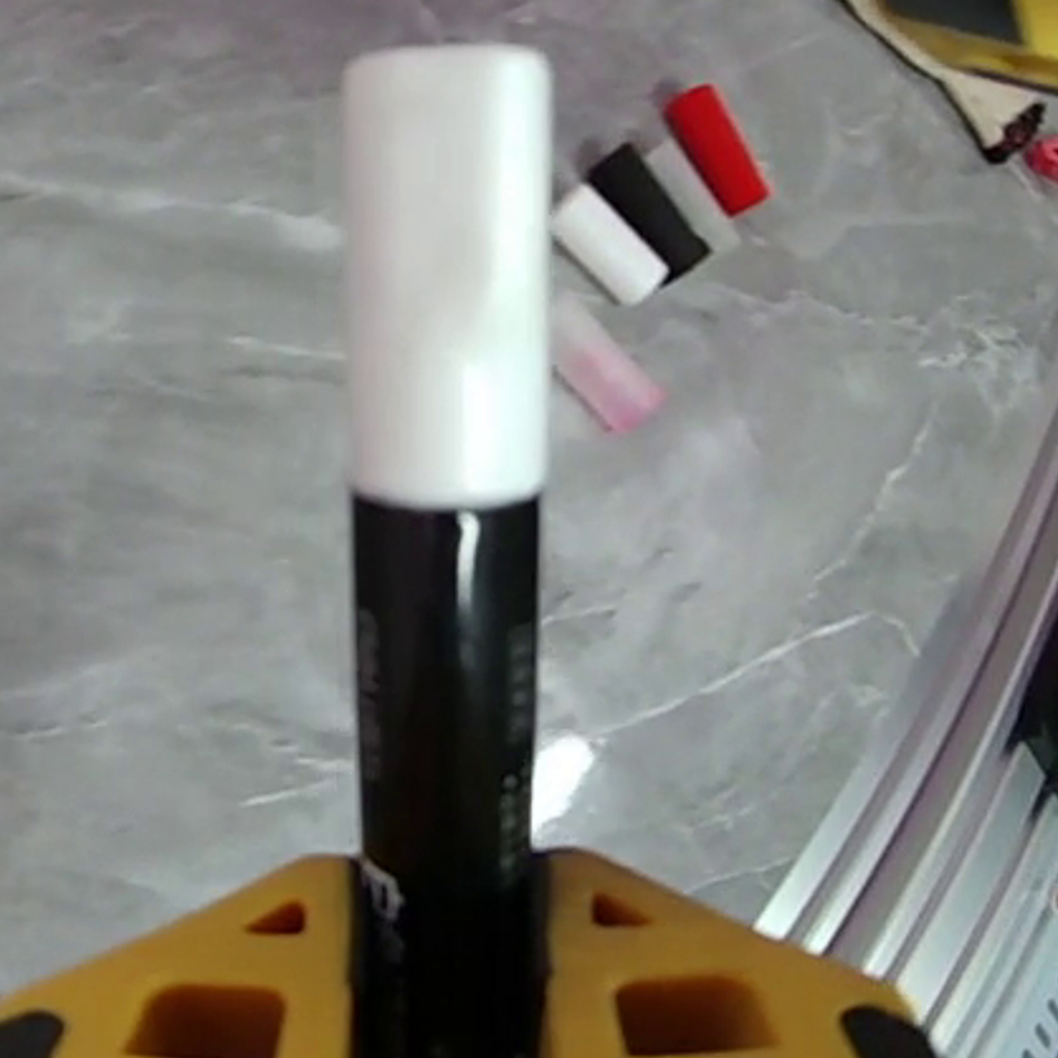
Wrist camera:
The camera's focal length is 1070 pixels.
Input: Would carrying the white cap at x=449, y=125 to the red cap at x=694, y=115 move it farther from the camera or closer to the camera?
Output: Farther.
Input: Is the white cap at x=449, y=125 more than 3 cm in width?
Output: Nope.
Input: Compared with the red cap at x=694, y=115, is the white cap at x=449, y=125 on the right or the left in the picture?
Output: Left.
